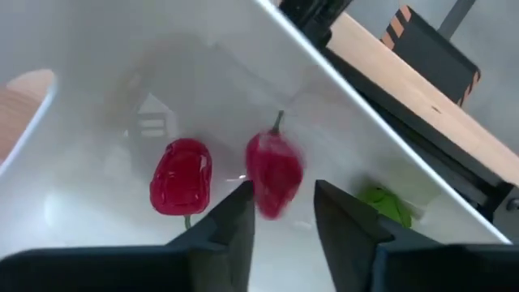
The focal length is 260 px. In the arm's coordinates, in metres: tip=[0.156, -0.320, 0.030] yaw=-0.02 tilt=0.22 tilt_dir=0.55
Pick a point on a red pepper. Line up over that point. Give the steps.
Red pepper: at (275, 173)
Where the gripper would land: (285, 185)
Offset right in the image ~ -0.004 m
Offset up in the image ~ 0.005 m
Image right, in the arm's axes = (cos(yaw), sin(yaw)) = (cos(-0.02), sin(-0.02)) = (1.000, -0.020)
Image up, in the arm's axes = (-sin(yaw), cos(yaw)) = (0.020, 1.000)
Move = offset right * image right + offset up * image up = -0.004 * (1.000, -0.020) + 0.005 * (0.020, 1.000) = (-0.004, 0.005) m
Goal = tip + move = (0.156, -0.320) + (-0.004, 0.005) = (0.152, -0.315) m
Distance to move = sqrt((-0.004)**2 + 0.005**2) = 0.006 m
Lined up before moving (within 0.02 m)? 0.006 < 0.02, so yes
